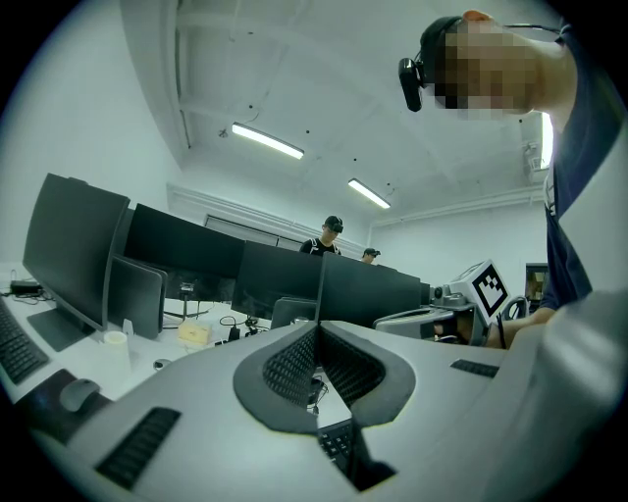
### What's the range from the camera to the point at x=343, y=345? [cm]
Its depth is about 7.7 cm.

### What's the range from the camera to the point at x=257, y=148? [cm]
Maybe 268.5 cm.

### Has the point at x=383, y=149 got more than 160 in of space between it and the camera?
no

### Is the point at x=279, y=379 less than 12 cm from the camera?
yes

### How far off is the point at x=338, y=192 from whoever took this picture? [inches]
About 149.5 in.

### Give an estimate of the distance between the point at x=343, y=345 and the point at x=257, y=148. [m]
Straight line: 3.646 m.

